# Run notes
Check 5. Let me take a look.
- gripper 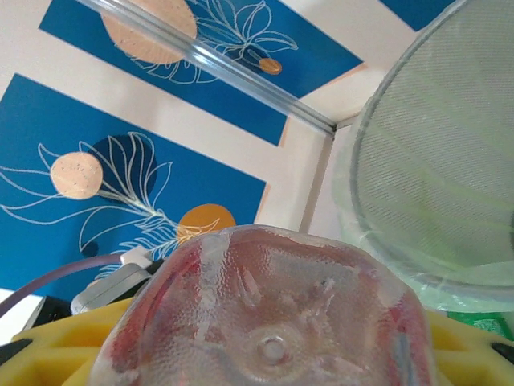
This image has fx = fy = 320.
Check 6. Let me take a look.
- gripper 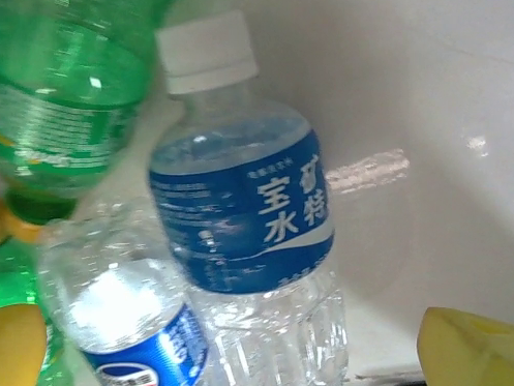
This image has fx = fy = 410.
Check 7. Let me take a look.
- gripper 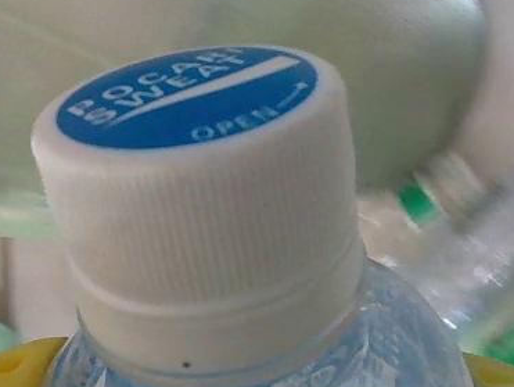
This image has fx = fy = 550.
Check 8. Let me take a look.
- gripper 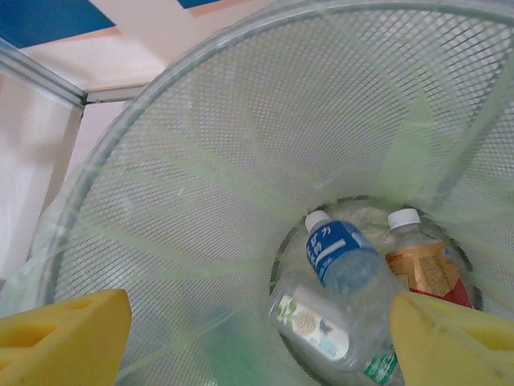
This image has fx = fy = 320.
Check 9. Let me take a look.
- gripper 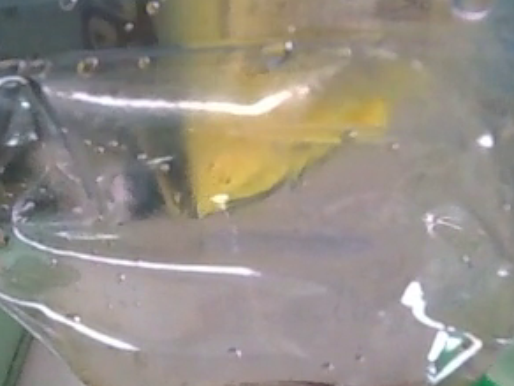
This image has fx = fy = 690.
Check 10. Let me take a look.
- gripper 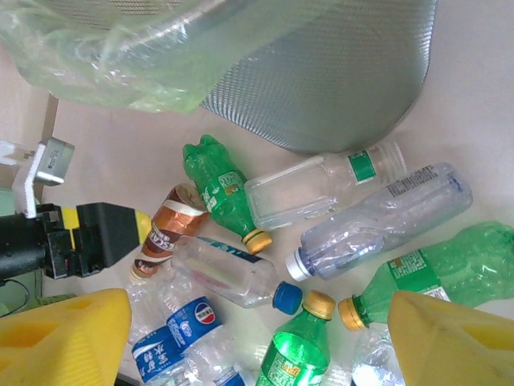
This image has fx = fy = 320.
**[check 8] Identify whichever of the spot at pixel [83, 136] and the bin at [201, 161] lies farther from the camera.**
The spot at pixel [83, 136].

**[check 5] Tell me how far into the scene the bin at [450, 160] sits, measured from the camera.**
Approx. 364 millimeters.

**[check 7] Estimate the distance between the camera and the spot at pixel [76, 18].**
Approx. 371 millimeters.

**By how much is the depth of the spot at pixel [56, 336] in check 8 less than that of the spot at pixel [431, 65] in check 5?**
251 millimeters.

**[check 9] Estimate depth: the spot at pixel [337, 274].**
Approx. 65 millimeters.

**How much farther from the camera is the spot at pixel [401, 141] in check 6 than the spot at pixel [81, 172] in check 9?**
102 millimeters.

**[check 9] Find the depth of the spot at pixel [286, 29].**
Approx. 66 millimeters.

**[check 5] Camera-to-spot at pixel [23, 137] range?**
Approx. 637 millimeters.

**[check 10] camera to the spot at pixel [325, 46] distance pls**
Approx. 156 millimeters.

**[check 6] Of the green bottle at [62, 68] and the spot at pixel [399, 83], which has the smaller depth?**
The green bottle at [62, 68].

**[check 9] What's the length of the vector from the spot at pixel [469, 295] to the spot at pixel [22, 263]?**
Approx. 44 millimeters.

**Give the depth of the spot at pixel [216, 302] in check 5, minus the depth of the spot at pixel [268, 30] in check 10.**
-64 millimeters.

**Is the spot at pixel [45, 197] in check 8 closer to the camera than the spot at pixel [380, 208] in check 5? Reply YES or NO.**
NO.

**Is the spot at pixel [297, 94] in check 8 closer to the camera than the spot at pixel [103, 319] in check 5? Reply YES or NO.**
NO.

